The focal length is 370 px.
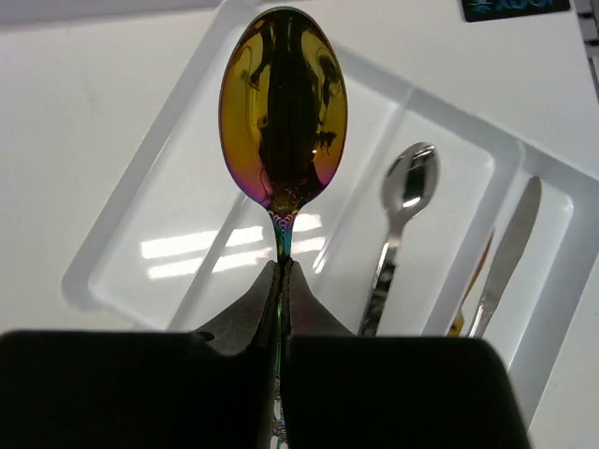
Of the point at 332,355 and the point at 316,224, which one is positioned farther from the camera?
the point at 316,224

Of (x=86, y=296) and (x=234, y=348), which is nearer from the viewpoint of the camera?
(x=234, y=348)

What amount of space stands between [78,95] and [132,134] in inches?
2.14

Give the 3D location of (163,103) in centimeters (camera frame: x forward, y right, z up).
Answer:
(30.2, -11.3, 10.5)

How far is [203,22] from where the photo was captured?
0.312 m

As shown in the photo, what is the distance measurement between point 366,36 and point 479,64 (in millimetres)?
108

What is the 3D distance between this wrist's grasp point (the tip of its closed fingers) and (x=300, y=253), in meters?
0.149

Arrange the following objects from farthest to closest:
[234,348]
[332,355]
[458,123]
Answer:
[458,123], [234,348], [332,355]

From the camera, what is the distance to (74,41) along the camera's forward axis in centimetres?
30.0

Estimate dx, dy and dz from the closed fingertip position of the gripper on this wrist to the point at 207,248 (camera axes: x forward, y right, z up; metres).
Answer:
(0.144, -0.068, 0.002)

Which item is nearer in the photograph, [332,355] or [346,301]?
[332,355]

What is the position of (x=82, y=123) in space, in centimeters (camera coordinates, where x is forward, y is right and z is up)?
(29.5, -17.6, 8.6)

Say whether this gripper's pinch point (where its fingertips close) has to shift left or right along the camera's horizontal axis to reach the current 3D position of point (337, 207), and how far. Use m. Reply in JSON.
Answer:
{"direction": "right", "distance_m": 0.037}

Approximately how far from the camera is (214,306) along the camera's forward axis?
11.44 inches

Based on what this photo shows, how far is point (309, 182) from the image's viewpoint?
0.438ft

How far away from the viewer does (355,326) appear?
0.293 metres

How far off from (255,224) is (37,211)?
0.172 metres

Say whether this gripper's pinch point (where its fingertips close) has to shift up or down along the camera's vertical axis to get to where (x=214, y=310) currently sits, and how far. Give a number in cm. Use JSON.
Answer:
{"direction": "down", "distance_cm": 4.7}

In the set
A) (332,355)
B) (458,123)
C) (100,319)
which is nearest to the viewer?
(332,355)

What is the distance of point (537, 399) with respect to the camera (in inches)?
10.80

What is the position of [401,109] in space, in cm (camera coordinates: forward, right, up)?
(31.4, 8.8, 10.3)

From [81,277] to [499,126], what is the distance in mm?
348

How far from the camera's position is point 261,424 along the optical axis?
74 millimetres

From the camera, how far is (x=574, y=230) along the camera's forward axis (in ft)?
1.033

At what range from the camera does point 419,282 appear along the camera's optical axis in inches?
12.00

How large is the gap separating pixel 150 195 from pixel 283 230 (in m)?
0.195

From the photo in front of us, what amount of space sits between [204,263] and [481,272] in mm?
233
